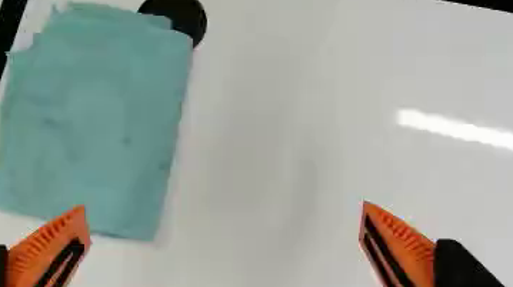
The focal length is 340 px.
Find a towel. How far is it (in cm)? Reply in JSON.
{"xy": [97, 116], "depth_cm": 37.9}
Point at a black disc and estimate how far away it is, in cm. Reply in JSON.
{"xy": [179, 10], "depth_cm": 41.9}
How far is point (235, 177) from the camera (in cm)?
38.1
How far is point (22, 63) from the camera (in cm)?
39.4
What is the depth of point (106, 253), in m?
0.365
